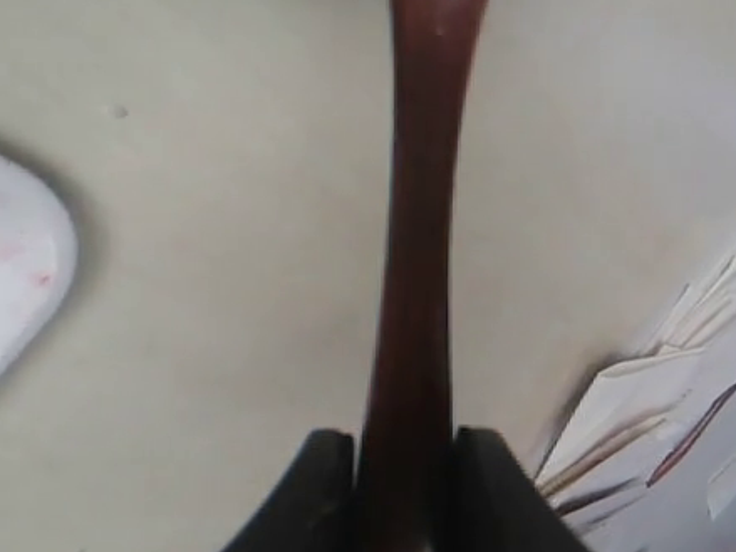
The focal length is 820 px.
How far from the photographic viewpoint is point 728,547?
1020 mm

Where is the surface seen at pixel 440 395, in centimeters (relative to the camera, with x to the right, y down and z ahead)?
(0.9, 1.5, 10.3)

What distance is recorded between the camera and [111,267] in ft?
0.724

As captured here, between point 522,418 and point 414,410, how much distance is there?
34.0cm

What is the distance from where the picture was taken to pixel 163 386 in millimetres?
258

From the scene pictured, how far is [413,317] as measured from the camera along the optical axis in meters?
0.101

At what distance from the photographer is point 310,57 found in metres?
0.220

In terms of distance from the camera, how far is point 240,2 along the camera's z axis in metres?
0.199

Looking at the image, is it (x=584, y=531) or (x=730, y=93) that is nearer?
(x=730, y=93)

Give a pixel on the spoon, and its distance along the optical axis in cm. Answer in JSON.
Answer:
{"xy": [421, 202], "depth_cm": 9.9}

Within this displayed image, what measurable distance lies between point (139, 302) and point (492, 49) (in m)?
0.131

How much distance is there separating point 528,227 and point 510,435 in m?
0.147

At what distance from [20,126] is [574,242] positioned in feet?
0.787

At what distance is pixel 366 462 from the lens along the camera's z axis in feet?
0.344

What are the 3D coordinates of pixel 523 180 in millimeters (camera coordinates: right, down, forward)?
(59, -36, 309)

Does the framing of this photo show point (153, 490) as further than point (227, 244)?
Yes

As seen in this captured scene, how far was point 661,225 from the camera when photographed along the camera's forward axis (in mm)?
398
